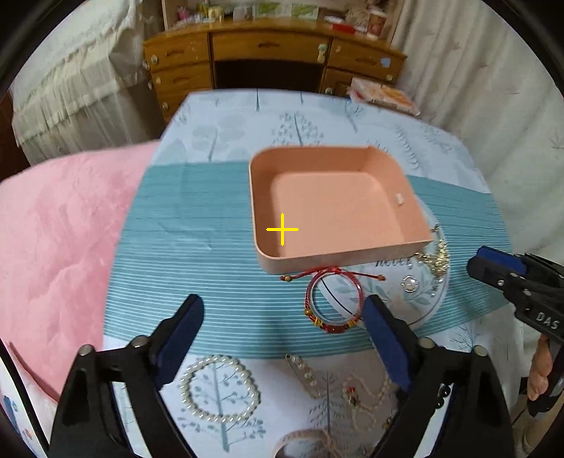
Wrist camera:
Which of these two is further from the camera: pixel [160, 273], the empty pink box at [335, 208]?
Checking pixel [160, 273] against the empty pink box at [335, 208], the farther from the camera turns out to be the empty pink box at [335, 208].
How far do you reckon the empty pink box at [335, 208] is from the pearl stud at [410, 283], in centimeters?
The actual distance between the empty pink box at [335, 208] and the pearl stud at [410, 283] is close to 12.6 centimeters.
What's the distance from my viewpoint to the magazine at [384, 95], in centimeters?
The magazine at [384, 95] is at a depth of 60.8 centimeters.
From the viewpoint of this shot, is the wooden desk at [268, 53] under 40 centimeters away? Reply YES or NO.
NO
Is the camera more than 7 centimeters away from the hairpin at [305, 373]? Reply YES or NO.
YES
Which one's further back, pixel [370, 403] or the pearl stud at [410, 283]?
Between pixel [370, 403] and the pearl stud at [410, 283], the one lying at greater depth is the pearl stud at [410, 283].
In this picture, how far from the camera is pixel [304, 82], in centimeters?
The camera is separated from pixel [304, 82] by 80.2 centimeters.
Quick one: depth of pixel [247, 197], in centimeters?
The estimated depth of pixel [247, 197] from the camera is 24.9 centimeters.
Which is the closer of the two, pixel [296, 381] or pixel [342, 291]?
Of pixel [296, 381] and pixel [342, 291], the lower depth value goes to pixel [296, 381].
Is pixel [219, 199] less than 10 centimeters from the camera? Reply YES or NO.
NO
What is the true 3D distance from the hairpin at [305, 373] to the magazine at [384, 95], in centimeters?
Taking depth into account, the hairpin at [305, 373] and the magazine at [384, 95] are 87.0 centimeters apart.
